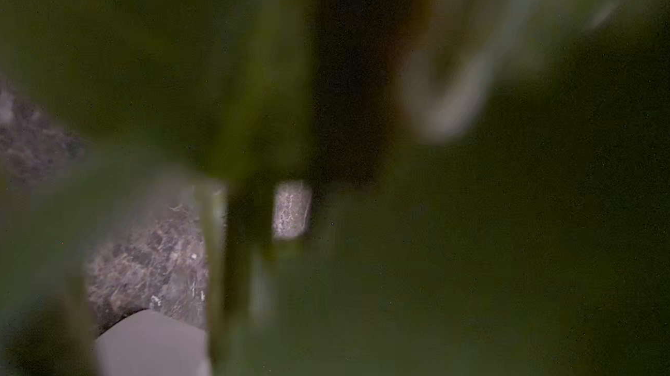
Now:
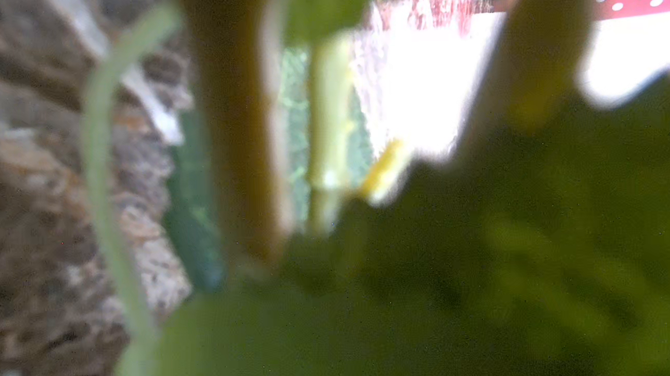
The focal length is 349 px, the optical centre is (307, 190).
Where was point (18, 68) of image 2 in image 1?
moved
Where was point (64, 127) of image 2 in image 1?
moved
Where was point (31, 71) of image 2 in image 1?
moved
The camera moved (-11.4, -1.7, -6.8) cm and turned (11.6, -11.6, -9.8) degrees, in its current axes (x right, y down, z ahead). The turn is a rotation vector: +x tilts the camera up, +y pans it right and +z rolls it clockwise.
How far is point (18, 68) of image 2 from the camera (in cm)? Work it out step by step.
Match in image 1: it moved, so can't triangulate
Depth ~ 4.1 cm
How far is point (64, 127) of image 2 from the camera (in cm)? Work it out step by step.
Match in image 1: it moved, so can't triangulate
Depth ~ 4.6 cm
